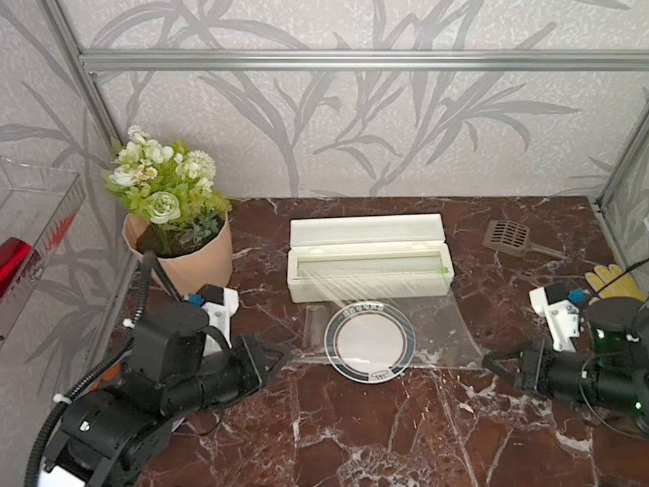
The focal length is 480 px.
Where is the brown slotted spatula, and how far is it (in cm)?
(500, 234), 114.7 cm
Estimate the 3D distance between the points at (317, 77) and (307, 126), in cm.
12.6
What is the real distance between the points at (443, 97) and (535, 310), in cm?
59.4
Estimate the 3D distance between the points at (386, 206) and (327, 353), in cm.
44.3
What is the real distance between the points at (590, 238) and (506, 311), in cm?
31.9
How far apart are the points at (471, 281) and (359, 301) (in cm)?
27.0
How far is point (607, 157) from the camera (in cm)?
117.7
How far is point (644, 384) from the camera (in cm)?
46.7
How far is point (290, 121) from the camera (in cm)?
110.5
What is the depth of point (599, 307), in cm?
50.8
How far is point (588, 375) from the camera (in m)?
0.54
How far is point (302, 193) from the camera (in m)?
1.27
